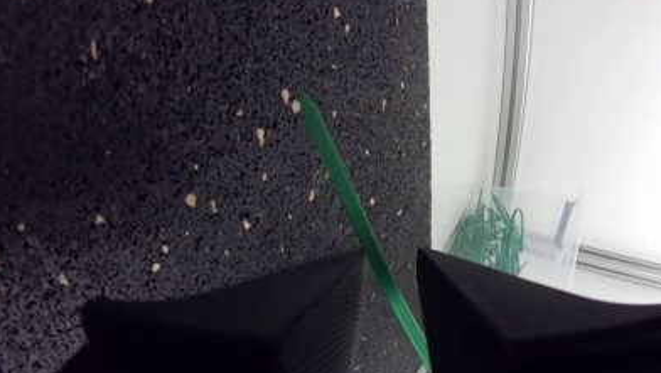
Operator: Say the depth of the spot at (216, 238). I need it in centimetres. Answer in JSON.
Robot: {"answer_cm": 14.6}
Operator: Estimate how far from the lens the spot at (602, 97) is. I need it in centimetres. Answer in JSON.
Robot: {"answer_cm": 52.1}
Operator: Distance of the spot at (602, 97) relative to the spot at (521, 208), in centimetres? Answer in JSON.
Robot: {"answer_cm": 25.5}
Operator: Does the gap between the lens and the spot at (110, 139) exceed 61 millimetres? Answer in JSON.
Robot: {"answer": true}
